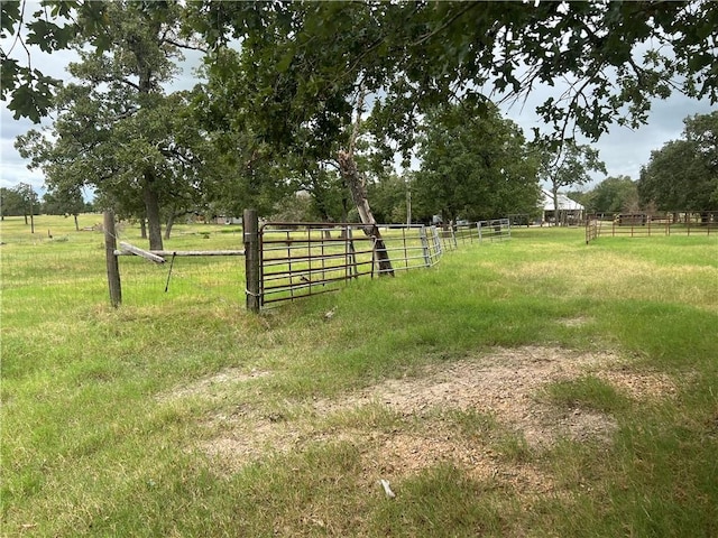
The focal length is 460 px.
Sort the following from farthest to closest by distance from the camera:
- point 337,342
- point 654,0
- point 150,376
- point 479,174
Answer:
1. point 479,174
2. point 337,342
3. point 150,376
4. point 654,0

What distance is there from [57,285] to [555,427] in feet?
35.5

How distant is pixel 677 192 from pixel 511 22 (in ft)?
154

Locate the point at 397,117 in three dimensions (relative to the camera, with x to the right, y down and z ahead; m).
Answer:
(0.36, -1.40, 4.27)

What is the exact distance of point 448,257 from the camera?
1546 centimetres

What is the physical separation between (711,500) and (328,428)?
84.0 inches

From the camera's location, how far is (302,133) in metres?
4.12

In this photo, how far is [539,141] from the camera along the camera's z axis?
13.6 ft

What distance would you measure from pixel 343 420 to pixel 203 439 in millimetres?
968

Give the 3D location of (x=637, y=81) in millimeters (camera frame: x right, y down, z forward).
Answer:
(2619, -1765, 4363)

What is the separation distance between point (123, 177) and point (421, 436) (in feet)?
50.1

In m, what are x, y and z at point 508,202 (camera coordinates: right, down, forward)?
(10.05, -4.48, 31.17)

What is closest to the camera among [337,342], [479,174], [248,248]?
[337,342]

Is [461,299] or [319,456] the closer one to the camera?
[319,456]

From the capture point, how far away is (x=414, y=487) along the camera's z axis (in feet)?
8.04

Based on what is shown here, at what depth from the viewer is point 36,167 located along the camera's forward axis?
16.7 meters

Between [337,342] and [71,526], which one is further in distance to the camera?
[337,342]

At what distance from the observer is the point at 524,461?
2682 millimetres

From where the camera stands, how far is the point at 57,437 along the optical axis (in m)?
3.30

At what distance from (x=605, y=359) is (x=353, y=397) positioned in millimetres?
2509

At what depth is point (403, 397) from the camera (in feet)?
12.3

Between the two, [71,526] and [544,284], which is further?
[544,284]

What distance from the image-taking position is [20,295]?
9.12 metres
